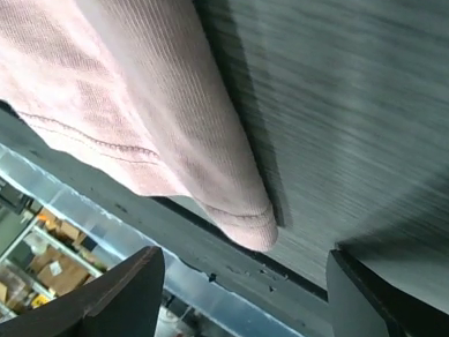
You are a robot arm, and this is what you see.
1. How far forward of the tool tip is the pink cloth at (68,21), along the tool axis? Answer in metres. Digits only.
0.024
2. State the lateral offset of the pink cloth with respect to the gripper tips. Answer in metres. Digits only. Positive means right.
-0.043
